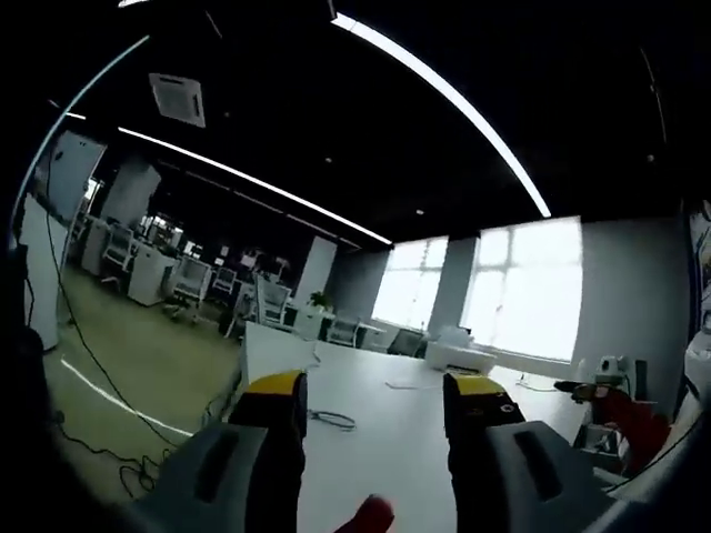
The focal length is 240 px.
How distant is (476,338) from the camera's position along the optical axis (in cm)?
300.7

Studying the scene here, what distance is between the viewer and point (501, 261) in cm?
306.4

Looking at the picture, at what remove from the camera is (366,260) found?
6200 millimetres

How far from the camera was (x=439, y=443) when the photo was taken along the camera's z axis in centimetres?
34.2

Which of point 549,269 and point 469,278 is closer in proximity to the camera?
point 549,269

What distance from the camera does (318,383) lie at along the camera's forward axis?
548 millimetres

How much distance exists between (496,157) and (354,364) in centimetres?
257.6

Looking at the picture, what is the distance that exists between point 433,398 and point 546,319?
2514 mm

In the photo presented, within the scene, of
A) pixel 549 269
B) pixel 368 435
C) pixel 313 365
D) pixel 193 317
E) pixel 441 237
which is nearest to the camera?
pixel 368 435

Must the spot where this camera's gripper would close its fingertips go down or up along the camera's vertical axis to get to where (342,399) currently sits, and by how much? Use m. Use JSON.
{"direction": "down", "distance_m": 0.266}

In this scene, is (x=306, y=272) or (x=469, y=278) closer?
(x=469, y=278)

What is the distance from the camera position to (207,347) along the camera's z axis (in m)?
2.137

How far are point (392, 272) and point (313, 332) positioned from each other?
246.5 cm

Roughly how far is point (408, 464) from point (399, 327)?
4.167m

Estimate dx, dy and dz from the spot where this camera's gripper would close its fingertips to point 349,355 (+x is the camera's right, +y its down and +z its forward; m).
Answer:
(-0.098, 0.371, 0.927)

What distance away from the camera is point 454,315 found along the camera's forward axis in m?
3.402

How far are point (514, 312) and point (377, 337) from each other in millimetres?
2467

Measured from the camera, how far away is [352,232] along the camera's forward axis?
5.863m

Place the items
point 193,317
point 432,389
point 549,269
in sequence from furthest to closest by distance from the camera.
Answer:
point 193,317 > point 549,269 > point 432,389

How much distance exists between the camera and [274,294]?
3030 millimetres

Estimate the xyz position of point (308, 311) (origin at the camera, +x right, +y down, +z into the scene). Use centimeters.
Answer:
(-90.5, 64.3, 326.8)

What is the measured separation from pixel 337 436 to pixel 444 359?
42.98 inches

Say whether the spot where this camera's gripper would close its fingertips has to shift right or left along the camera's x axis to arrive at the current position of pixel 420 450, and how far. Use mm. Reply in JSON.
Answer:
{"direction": "right", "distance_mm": 90}

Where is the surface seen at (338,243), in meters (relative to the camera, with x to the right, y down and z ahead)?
(-0.931, -0.676, 6.664)

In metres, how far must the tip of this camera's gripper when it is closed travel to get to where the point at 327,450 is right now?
0.259

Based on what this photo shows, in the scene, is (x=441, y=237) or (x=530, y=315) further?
(x=441, y=237)

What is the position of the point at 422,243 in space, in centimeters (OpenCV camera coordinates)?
(106.8, -48.1, 469.5)
